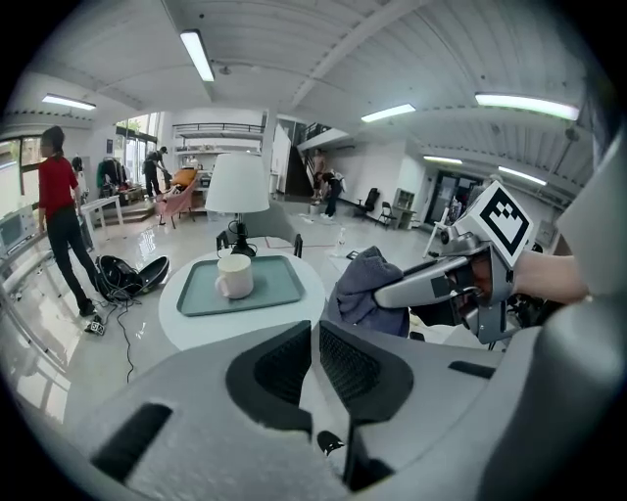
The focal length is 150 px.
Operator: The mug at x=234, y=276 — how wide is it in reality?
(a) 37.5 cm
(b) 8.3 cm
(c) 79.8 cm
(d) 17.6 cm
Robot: (b) 8.3 cm
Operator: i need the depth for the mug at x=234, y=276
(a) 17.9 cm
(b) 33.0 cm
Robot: (b) 33.0 cm
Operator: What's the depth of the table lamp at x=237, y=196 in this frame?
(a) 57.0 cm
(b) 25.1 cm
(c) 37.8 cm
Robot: (c) 37.8 cm
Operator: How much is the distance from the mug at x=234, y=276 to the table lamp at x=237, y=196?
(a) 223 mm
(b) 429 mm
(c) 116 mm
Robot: (a) 223 mm
